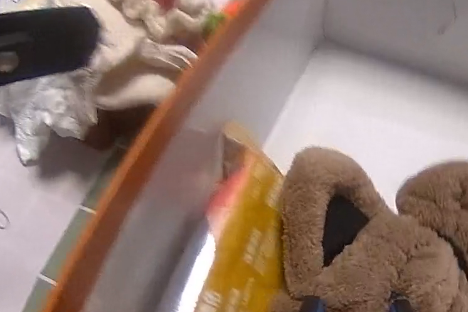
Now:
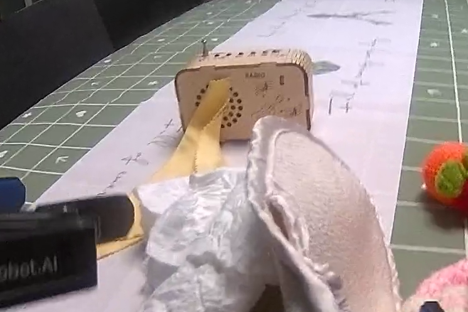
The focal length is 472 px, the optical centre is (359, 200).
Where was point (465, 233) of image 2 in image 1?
hidden
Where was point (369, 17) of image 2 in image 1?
out of view
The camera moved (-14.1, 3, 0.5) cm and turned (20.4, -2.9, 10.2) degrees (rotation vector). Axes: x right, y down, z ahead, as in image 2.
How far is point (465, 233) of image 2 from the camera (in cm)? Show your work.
Same point in image 1: hidden, so can't triangulate
Depth ≈ 29.9 cm
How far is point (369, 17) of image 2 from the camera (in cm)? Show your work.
Same point in image 1: out of view, so can't triangulate
Depth ≈ 78.1 cm
